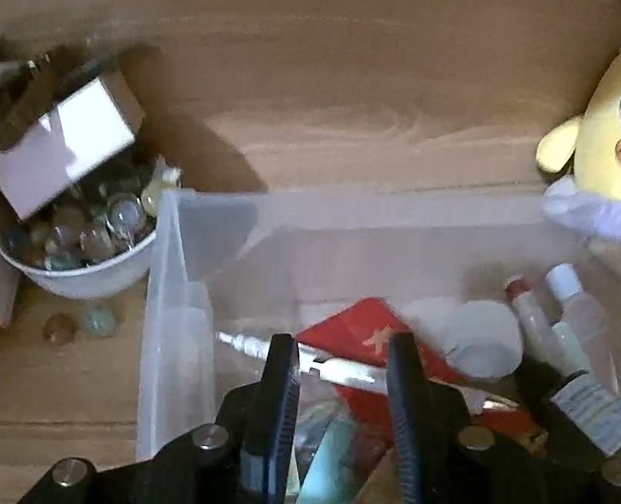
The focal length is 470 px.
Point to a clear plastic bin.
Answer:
[178,318]

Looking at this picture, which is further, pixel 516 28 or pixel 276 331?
pixel 516 28

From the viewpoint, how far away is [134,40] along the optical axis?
23.2cm

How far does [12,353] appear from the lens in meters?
0.217

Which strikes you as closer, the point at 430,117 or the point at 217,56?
the point at 217,56

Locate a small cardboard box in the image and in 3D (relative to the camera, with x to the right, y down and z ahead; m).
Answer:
[63, 150], at (-0.114, -0.045, 0.190)

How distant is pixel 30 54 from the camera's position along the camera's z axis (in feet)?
0.712

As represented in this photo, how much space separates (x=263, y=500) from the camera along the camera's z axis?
0.072 m

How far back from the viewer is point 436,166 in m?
0.345

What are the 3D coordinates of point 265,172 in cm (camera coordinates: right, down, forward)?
(-3.1, -5.4, 31.4)

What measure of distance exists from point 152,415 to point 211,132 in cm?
20.0

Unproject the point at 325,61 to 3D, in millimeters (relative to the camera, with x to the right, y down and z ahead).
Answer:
(8, -116, 269)

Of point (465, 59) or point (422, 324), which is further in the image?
point (465, 59)

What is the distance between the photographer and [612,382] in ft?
0.761

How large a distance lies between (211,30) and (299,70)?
6.0 centimetres

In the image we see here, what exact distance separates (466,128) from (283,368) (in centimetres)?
27.8

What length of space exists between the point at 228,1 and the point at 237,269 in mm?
147

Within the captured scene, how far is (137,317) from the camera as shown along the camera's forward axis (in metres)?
0.247

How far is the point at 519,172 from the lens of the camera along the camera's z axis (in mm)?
366
